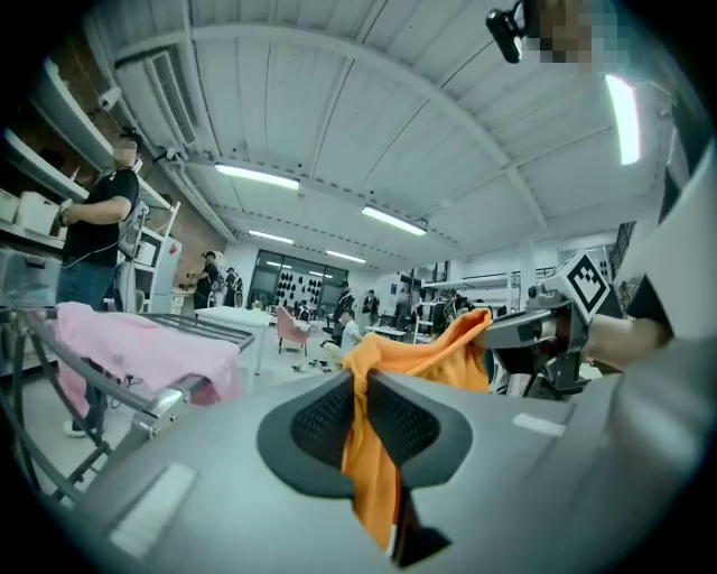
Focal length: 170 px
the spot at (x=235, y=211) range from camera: 3.56 m
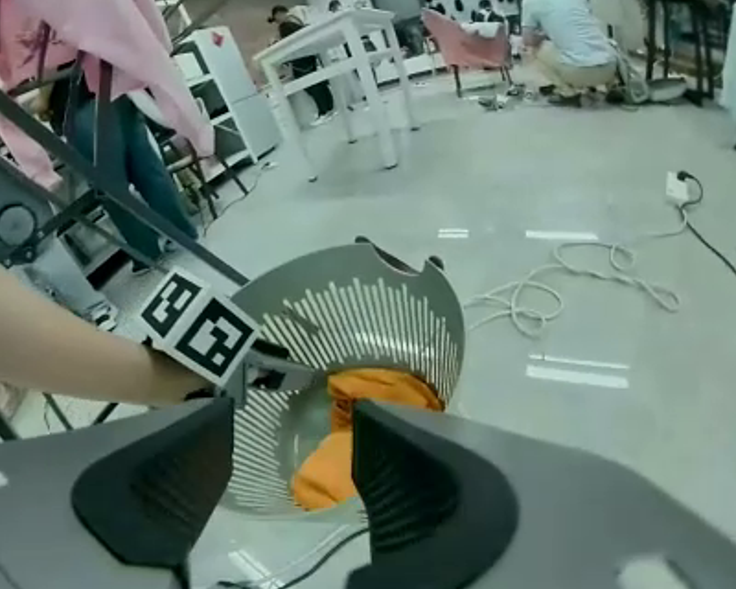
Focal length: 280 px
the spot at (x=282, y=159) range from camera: 2.29 m
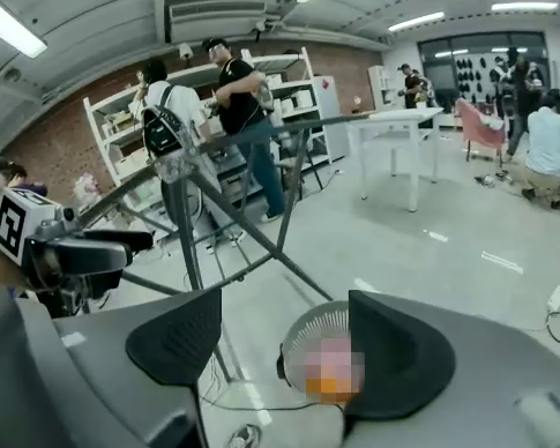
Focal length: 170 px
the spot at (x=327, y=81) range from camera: 2.32 m
